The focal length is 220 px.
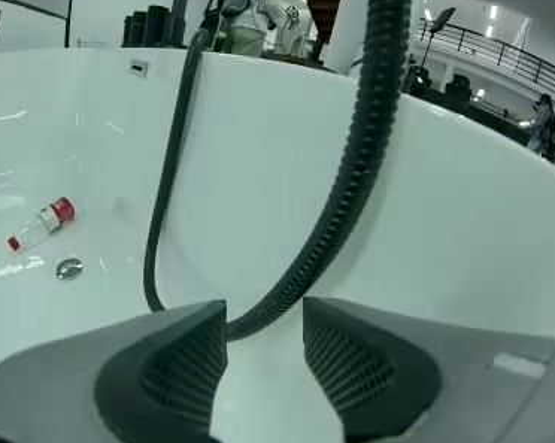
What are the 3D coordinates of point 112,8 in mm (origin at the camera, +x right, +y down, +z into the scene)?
(-2468, -3163, 1993)

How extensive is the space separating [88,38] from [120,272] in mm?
4060

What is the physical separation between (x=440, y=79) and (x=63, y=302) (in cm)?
912.6

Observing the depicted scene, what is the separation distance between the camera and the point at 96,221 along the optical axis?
51.0cm

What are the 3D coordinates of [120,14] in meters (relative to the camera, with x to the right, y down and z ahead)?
(-2.402, -3.137, 2.131)

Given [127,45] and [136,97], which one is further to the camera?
[127,45]

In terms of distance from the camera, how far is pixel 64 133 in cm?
60.7

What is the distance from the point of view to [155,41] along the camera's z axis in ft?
1.000

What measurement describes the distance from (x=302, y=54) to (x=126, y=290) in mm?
4459

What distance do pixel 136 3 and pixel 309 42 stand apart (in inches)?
120.32

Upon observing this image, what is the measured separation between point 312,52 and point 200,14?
7.230 feet

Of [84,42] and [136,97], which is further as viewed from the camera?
[84,42]

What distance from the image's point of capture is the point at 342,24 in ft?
7.143

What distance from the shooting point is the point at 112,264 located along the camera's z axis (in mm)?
444

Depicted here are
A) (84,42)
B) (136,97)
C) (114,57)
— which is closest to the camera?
(136,97)

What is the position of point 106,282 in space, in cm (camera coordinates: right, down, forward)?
(-36.5, 14.3, 41.3)

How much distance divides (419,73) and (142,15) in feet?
14.320

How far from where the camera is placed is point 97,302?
0.380 metres

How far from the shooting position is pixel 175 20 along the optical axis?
26.0 centimetres

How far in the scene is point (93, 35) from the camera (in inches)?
81.25

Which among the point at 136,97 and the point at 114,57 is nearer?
the point at 136,97

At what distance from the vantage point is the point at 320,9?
3.140 meters

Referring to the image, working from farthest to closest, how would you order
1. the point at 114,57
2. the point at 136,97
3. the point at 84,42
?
the point at 84,42
the point at 114,57
the point at 136,97
